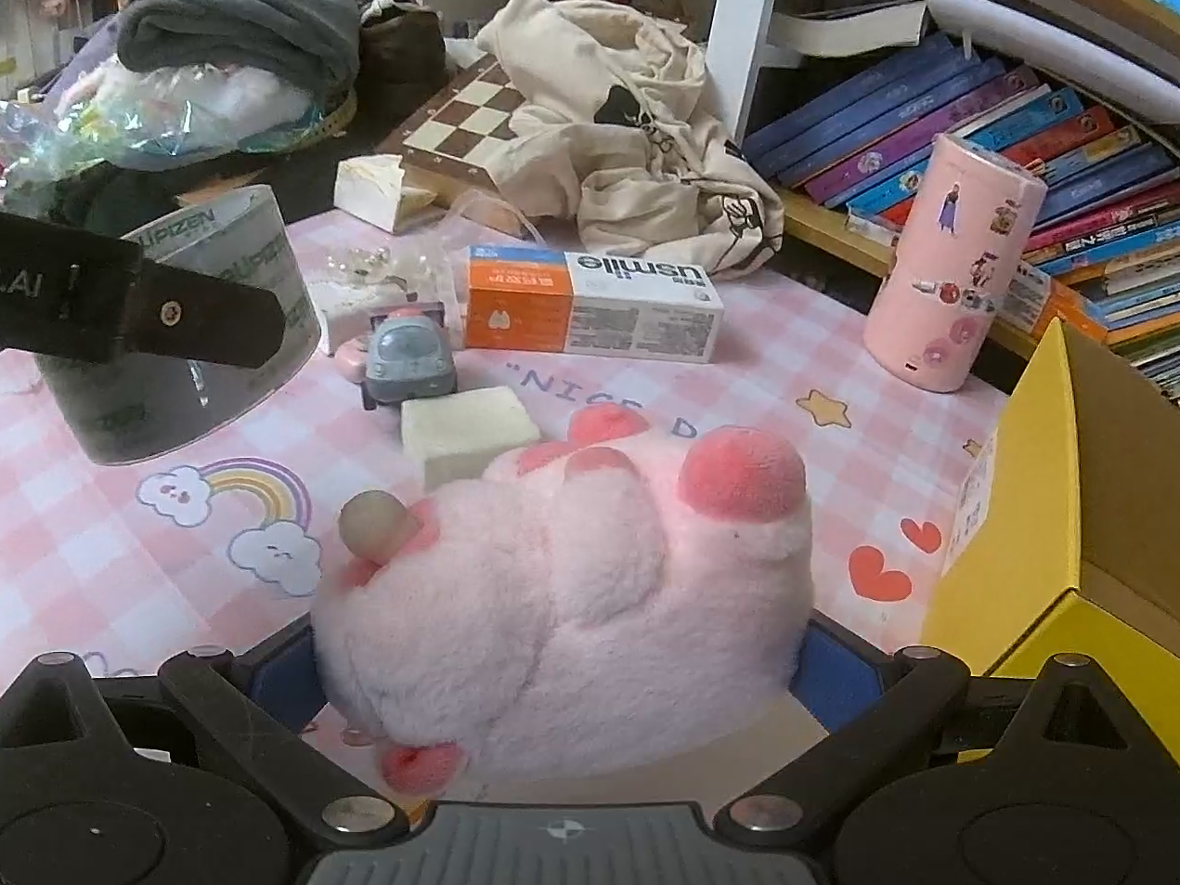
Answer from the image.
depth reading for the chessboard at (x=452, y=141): 0.507 m
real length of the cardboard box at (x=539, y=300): 0.145 m
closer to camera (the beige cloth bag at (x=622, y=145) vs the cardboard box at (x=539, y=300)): the cardboard box
